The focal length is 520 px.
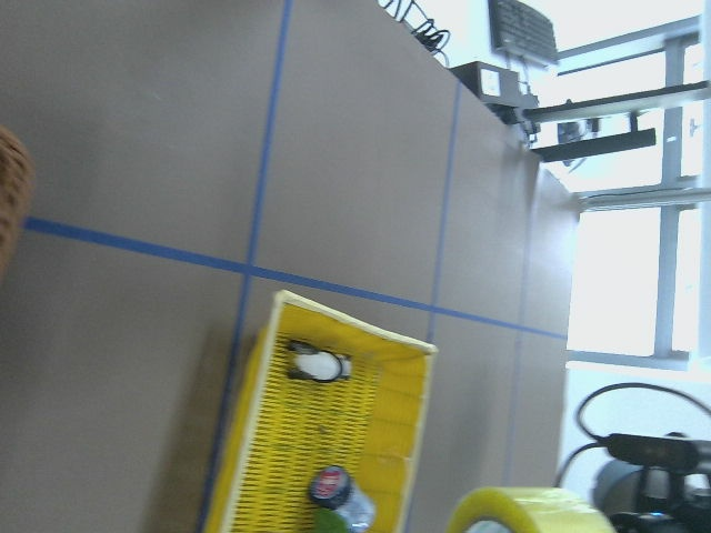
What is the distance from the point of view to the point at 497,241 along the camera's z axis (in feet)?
2.821

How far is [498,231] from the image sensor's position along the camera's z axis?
864 millimetres

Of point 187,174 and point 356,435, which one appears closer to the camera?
point 187,174

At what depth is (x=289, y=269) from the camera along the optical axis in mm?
544

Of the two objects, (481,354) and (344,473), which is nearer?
(344,473)

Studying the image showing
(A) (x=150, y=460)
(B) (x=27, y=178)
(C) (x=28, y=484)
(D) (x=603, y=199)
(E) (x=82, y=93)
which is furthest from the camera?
(D) (x=603, y=199)

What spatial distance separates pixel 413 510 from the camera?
0.681 meters

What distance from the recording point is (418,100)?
0.717 m

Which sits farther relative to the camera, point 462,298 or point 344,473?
point 462,298

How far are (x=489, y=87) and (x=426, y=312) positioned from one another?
421 mm

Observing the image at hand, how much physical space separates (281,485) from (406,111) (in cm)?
48.8

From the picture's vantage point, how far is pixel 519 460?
895 millimetres

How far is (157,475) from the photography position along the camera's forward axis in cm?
43.4

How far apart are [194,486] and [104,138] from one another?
308 mm

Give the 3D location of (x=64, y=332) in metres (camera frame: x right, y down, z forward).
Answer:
(-0.217, 0.048, 0.386)

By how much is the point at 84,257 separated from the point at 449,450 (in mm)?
557

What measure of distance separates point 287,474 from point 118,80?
40.4cm

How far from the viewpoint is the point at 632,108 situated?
0.971 m

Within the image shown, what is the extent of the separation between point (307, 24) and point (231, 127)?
0.168m

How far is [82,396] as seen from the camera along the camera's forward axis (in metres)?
0.394

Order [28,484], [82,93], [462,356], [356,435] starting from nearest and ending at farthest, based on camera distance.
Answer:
[28,484], [82,93], [356,435], [462,356]

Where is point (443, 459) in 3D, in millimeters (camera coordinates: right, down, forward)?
(126, 271, 733)

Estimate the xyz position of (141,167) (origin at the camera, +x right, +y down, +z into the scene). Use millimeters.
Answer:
(-179, -85, 433)
